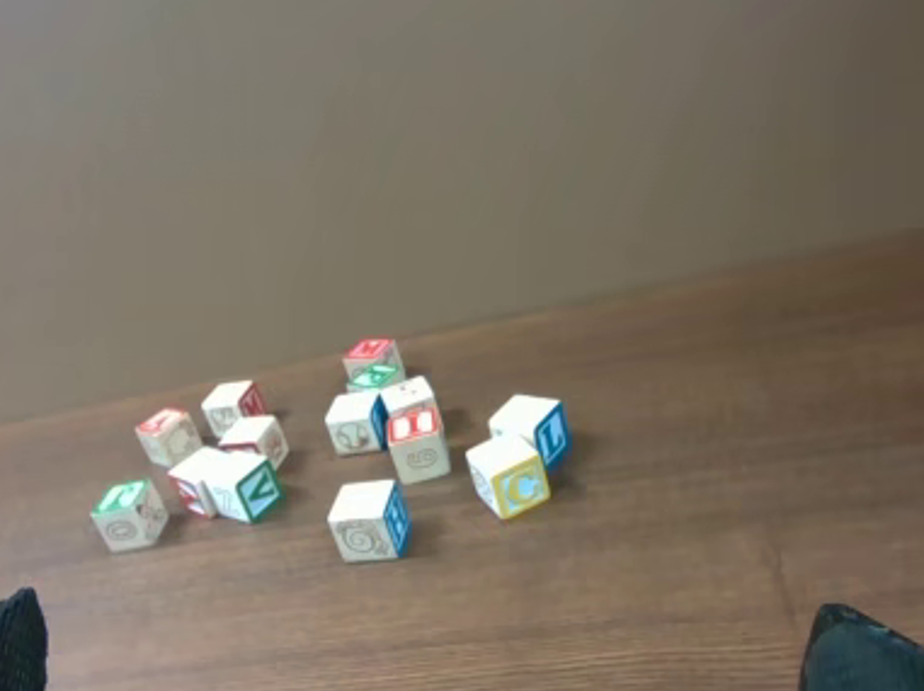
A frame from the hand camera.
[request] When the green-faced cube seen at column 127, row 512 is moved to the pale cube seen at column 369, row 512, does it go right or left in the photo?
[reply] right
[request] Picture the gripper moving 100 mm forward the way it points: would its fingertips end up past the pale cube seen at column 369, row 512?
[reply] no
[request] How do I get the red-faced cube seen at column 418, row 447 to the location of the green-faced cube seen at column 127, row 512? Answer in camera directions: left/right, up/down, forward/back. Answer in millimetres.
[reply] 174 mm left / 42 mm down / 21 mm forward
